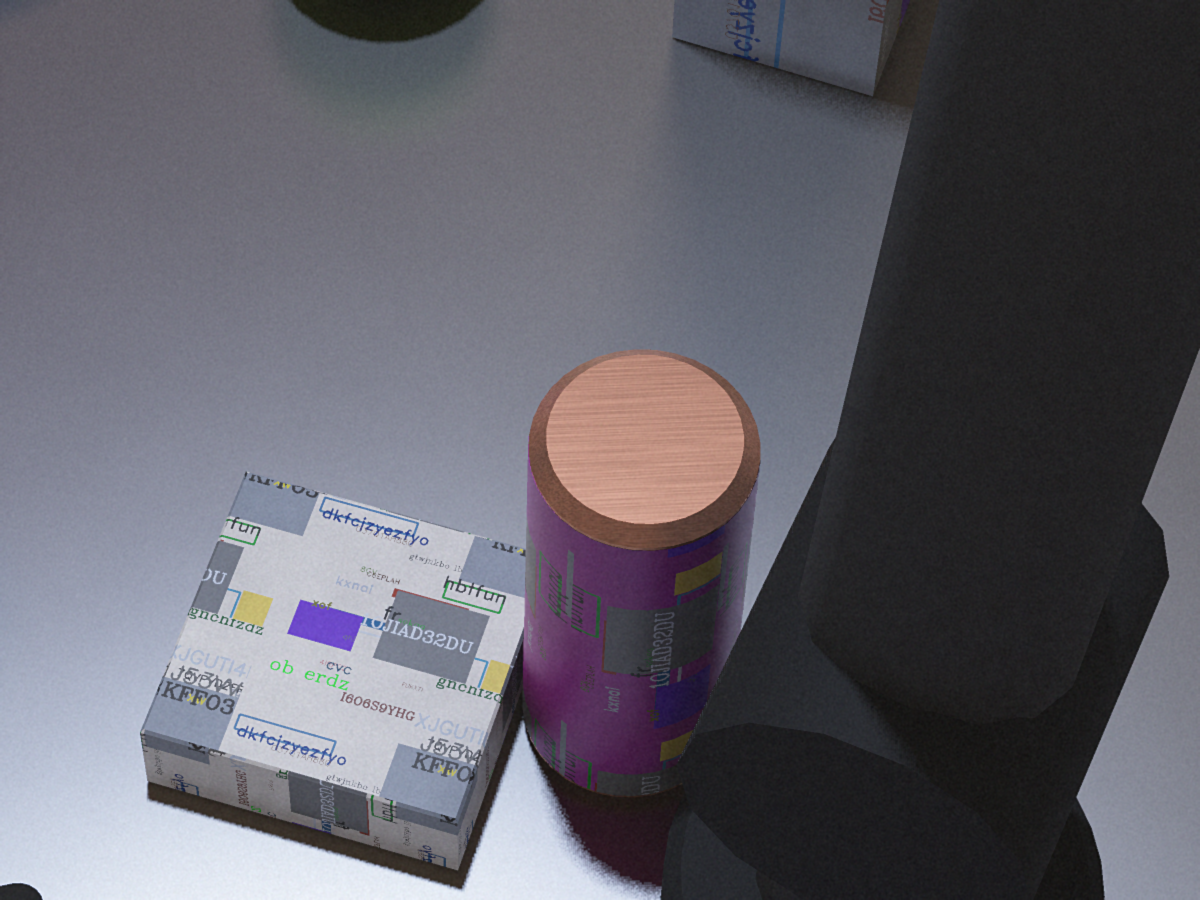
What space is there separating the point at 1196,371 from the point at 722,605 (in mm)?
202

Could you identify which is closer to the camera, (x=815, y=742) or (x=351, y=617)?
(x=815, y=742)

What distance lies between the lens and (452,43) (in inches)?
45.58

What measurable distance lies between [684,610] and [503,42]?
0.848 ft

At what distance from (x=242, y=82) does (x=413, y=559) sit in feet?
0.584

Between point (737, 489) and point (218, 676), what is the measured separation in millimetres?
161

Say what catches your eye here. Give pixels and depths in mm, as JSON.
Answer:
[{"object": "box", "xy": [344, 671], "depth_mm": 1022}]

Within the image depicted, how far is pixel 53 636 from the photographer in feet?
3.468

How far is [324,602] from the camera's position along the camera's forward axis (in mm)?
1032

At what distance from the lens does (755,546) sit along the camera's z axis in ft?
3.531

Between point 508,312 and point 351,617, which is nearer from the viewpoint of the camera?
point 351,617

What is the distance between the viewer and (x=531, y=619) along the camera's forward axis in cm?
99.0

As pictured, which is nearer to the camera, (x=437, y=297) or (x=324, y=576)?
(x=324, y=576)

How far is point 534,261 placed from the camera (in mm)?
1121

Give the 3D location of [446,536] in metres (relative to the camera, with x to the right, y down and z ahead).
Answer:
(-0.039, 0.022, 1.043)

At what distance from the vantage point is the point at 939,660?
831 mm

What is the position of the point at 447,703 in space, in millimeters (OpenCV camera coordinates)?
(-38, 63, 1018)

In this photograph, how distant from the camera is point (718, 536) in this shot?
3.060ft
